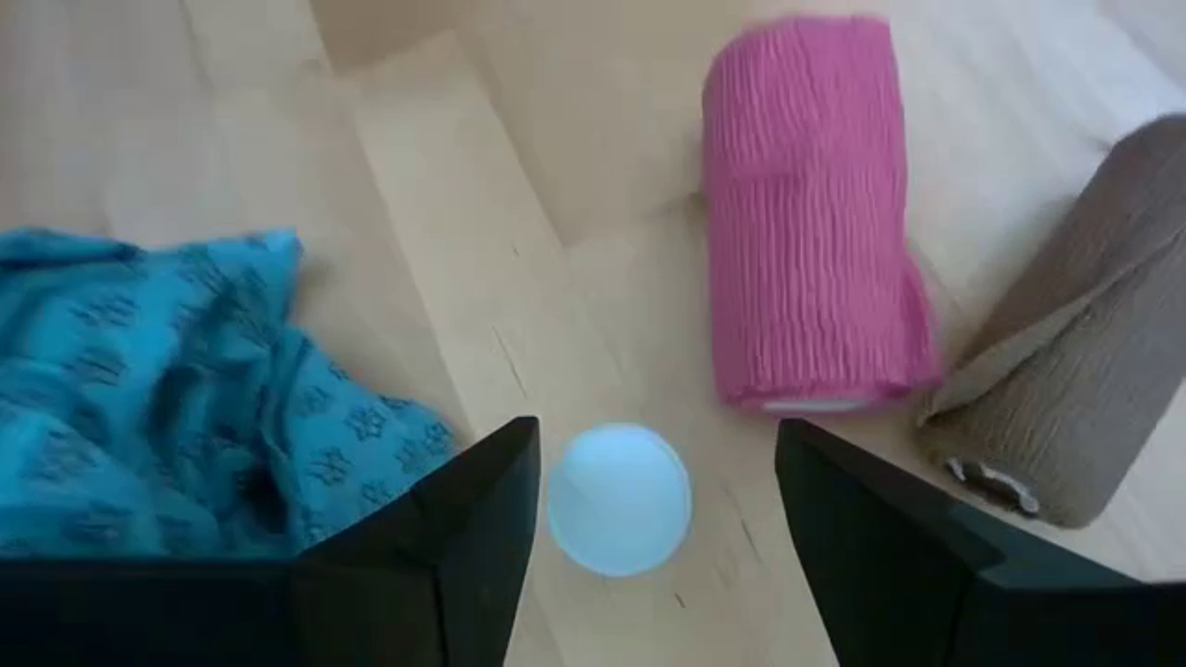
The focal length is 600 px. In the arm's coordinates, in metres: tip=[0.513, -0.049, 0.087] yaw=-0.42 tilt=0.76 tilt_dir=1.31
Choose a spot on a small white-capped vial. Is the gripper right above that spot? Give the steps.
Small white-capped vial: pixel (621, 499)
Where the gripper would land: (654, 442)
Gap right in the image ≈ -0.005 m
Gap up in the image ≈ -0.010 m
Image right, in the arm's axes = (cos(yaw), sin(yaw)) = (cos(-0.42), sin(-0.42)) = (0.913, -0.408)
Image up, in the arm's axes = (-sin(yaw), cos(yaw)) = (0.408, 0.913)
Move = gap right × image right + gap up × image up = -0.005 × (0.913, -0.408) + (-0.010) × (0.408, 0.913) = (-0.009, -0.007) m
Goal = tip + move = (0.513, -0.049) + (-0.009, -0.007) = (0.504, -0.056) m
Distance to move = √((-0.009)² + (-0.007)²) = 0.011 m
Lined up (within 0.02 m)? 0.011 < 0.02, so yes
